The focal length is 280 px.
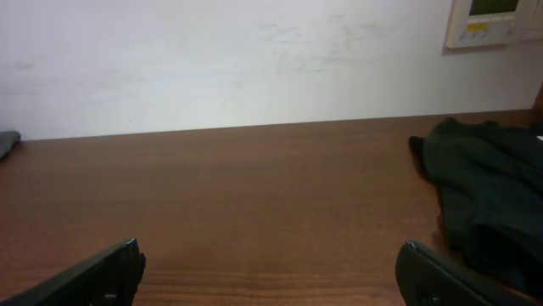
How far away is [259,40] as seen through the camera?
21.49 inches

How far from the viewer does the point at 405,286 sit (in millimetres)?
90

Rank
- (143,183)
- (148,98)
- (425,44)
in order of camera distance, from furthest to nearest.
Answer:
1. (148,98)
2. (425,44)
3. (143,183)

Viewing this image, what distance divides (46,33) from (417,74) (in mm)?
762

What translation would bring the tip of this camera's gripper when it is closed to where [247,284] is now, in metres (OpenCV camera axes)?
(-0.022, 0.100, 0.185)

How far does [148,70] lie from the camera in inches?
22.78

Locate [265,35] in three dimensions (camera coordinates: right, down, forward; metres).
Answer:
(-0.008, -0.230, 0.541)

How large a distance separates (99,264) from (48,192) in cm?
50.7

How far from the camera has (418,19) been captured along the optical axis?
0.52 m

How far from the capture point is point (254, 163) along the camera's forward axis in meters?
0.49

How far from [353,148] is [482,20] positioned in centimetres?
33.8

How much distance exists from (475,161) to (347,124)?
249 millimetres

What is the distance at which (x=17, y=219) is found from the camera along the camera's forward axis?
402mm

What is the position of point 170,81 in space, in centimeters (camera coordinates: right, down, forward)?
(-21.2, -15.2, 58.8)

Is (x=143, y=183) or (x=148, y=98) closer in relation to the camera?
(x=143, y=183)

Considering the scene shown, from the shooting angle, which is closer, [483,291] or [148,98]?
[483,291]

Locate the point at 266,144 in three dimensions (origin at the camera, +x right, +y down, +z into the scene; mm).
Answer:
(-4, -14, 546)

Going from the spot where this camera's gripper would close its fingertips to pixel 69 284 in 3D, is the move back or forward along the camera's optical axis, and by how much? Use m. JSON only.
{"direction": "back", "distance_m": 0.033}

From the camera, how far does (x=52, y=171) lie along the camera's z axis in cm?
52.3

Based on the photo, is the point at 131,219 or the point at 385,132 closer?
the point at 131,219

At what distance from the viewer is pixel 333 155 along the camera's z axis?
492 millimetres

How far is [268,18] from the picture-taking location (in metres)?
0.53

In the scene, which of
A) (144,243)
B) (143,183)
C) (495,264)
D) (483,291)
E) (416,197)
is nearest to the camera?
(483,291)

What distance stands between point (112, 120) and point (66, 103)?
10.4 cm

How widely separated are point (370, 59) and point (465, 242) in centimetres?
39.3

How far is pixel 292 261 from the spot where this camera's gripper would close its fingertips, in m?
0.22

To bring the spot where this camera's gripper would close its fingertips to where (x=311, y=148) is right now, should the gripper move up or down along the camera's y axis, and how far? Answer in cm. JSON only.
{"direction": "up", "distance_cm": 4.2}
